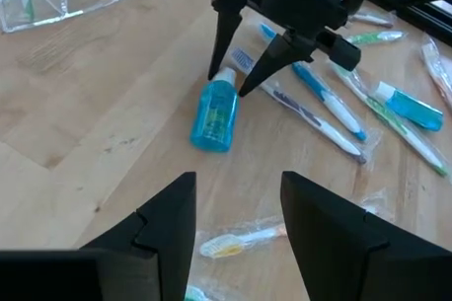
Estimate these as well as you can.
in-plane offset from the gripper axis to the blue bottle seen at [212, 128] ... Left by 7 millimeters / down by 39 millimeters.
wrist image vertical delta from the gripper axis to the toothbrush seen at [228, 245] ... Down by 107 millimeters.
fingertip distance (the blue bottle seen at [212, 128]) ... 163 millimeters.
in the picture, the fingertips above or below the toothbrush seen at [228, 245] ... Above.
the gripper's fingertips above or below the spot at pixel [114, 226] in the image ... Above.
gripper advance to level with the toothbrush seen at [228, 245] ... 95 millimeters.
